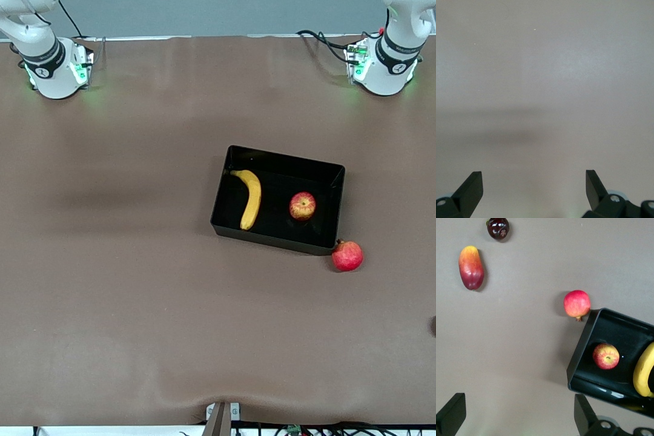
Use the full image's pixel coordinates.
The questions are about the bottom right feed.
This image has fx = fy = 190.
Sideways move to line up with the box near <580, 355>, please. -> 142 millimetres right
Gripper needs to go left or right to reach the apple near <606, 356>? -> right
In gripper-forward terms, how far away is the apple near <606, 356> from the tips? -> 362 millimetres
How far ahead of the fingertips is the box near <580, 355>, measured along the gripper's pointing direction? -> 333 millimetres
